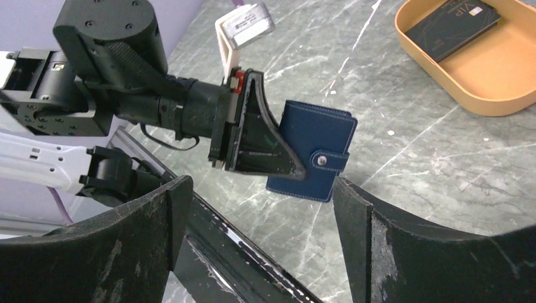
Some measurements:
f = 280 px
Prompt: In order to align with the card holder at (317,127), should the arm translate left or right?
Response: right

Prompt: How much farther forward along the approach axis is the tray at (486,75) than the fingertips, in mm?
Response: 187

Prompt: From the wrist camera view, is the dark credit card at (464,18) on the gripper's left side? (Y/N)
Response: N

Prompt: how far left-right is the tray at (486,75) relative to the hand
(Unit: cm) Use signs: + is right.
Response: +25.2

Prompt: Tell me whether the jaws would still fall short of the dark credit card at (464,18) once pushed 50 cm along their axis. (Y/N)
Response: N

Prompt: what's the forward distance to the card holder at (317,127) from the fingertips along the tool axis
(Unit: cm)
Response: 12.0

